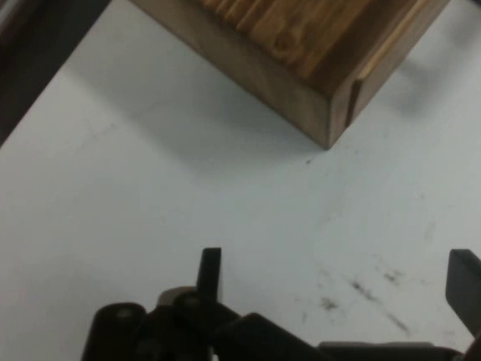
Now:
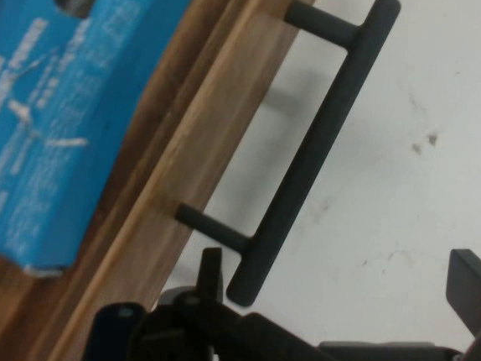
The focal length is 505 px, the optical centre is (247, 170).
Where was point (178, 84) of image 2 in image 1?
out of view
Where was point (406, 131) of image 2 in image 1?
out of view
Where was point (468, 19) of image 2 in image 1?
out of view
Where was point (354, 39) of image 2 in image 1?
out of view
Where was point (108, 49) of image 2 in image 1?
out of view
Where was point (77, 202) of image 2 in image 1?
out of view
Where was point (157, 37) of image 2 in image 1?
out of view
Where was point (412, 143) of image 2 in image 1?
out of view
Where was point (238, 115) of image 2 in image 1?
out of view
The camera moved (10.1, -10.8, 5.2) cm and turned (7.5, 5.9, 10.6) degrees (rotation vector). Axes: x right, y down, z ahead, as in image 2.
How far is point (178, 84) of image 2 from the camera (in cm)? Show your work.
In image 1: out of view, so can't triangulate
Depth ≈ 20.0 cm
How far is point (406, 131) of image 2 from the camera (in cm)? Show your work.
In image 1: out of view, so can't triangulate
Depth ≈ 33.1 cm
